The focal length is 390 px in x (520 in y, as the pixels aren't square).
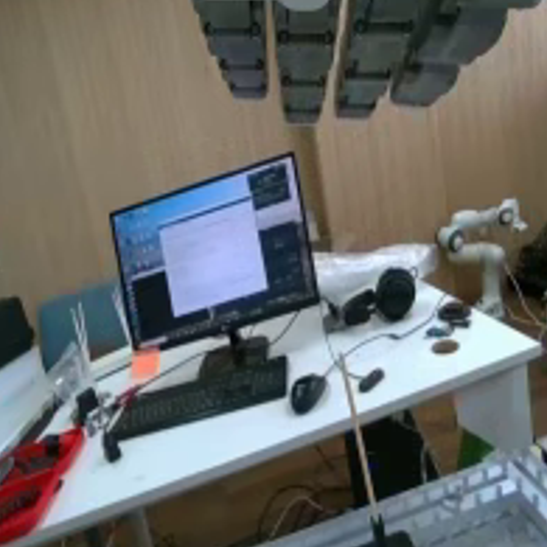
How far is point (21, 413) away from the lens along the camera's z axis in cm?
116.9

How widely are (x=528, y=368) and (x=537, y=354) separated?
1619 mm

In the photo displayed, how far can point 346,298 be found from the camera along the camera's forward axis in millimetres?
1153

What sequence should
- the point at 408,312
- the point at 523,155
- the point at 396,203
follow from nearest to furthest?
the point at 408,312, the point at 396,203, the point at 523,155

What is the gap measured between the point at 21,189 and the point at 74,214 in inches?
15.48

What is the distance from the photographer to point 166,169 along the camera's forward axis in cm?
278.3

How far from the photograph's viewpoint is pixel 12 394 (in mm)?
1152

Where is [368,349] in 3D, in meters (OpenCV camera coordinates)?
(0.237, 0.142, 0.949)

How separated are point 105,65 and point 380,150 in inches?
77.06

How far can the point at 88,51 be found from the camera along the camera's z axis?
2.690 meters

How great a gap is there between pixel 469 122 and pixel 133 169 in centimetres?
250.2

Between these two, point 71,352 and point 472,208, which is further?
point 472,208

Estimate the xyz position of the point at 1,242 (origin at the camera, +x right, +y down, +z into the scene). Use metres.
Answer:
(-1.979, -0.169, 2.818)

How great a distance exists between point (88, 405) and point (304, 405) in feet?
2.073

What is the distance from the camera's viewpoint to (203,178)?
110.14 inches

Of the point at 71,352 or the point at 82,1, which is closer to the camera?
the point at 71,352

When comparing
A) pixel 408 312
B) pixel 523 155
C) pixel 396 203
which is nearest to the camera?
pixel 408 312

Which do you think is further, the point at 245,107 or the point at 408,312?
the point at 245,107

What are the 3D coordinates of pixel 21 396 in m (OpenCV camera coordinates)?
(-0.771, 0.284, 1.183)

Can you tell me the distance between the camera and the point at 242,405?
879 mm

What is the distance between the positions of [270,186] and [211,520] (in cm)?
129.4

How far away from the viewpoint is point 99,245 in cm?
283.0

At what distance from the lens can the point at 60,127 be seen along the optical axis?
8.970ft
